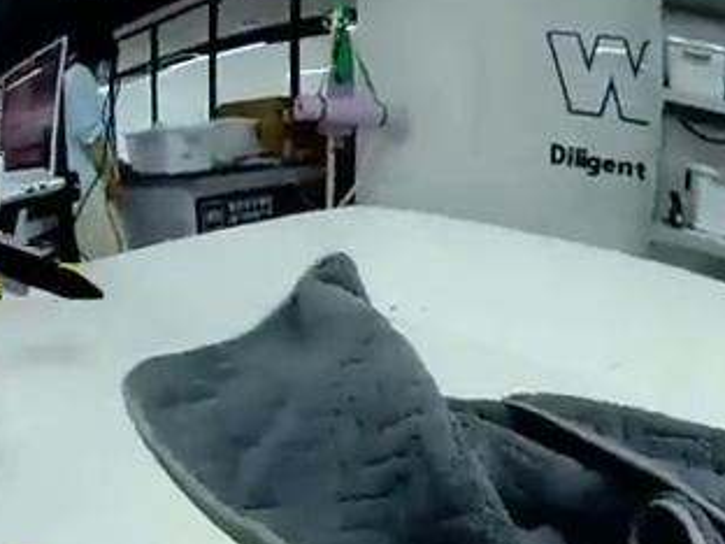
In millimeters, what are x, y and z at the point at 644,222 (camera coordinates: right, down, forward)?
(1448, -300, 2214)

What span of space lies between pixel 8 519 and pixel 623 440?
1.038 ft

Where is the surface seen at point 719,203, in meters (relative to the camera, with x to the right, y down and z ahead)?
(1.501, -0.345, 1.653)

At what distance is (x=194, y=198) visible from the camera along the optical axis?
6.932ft

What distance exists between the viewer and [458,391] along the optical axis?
0.345 m

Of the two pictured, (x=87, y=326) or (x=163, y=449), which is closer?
(x=163, y=449)

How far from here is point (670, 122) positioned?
202.5cm

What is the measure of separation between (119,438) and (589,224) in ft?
8.328

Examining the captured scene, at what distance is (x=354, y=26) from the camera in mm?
2729

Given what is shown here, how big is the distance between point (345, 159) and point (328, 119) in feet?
1.606

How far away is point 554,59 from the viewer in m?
2.279

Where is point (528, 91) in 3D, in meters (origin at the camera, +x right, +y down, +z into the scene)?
(0.885, -0.974, 2.381)

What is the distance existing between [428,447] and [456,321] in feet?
0.972

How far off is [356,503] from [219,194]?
2.193m

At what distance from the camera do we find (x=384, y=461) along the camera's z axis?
20.2cm

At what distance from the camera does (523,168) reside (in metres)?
2.492

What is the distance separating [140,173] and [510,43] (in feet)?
6.729

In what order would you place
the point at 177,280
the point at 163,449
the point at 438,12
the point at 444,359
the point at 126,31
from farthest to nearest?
the point at 126,31 → the point at 438,12 → the point at 177,280 → the point at 444,359 → the point at 163,449

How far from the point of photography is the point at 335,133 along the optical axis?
8.076 feet

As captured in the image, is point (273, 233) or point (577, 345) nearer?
point (577, 345)

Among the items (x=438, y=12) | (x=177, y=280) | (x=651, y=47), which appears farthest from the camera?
(x=438, y=12)

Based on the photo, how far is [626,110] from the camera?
2160mm

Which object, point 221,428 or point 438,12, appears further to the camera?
point 438,12
